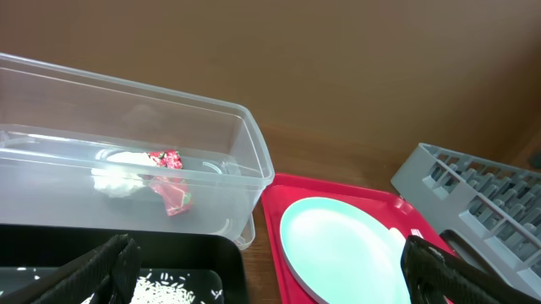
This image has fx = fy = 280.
Q1. How much distance lies between the spot at pixel (226, 113) and the spot at pixel (460, 210), point to point?
[A] 403 millimeters [B] 581 millimeters
A1. [A] 403 millimeters

Q2. Can you tell how far the spot at pixel (372, 128) is from the camera?
[A] 1347 millimeters [B] 707 millimeters
A2. [B] 707 millimeters

Q3. Please report the distance between the lens and the spot at pixel (403, 94).
[A] 215 millimeters [B] 122 millimeters [C] 380 millimeters [D] 670 millimeters
A3. [D] 670 millimeters

Q4. The spot at pixel (226, 113) is how far from the camera?
[A] 92 millimeters [B] 191 millimeters [C] 398 millimeters [D] 44 millimeters
A4. [C] 398 millimeters

Q5. More than 1000 millimeters between the camera and the spot at pixel (512, 67)?
[A] No [B] Yes
A5. [A] No

Q6. Work out how far the spot at pixel (197, 35) is from the camera's viewpoint.
[A] 1094 millimeters [B] 2327 millimeters [C] 514 millimeters [D] 242 millimeters
A6. [C] 514 millimeters

Q7. Compute the depth of the spot at pixel (460, 210) in camera coordinates.
[A] 260 millimeters [B] 440 millimeters
A7. [B] 440 millimeters

